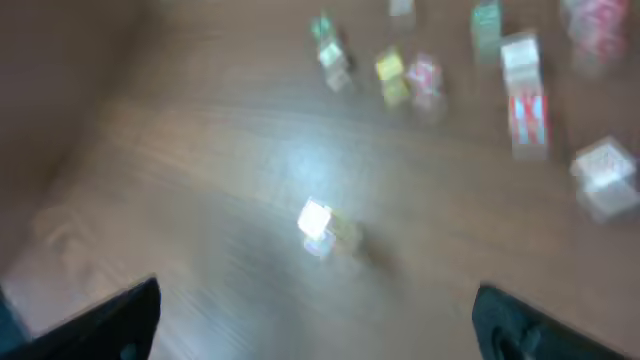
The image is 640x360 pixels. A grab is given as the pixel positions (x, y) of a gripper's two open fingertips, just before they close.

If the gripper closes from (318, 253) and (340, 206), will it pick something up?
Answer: Yes

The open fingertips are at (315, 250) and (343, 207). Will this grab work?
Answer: Yes

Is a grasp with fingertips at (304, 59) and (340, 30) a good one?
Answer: No

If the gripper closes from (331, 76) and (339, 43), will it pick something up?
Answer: No

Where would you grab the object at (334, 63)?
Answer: [[319, 66], [351, 50]]

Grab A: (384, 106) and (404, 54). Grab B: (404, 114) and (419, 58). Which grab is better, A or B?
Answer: A

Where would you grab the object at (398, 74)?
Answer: [[377, 84], [445, 85]]

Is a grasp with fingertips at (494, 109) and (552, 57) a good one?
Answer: Yes

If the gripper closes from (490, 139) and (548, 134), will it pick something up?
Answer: No

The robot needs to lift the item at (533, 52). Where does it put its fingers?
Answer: [[496, 97], [551, 89]]

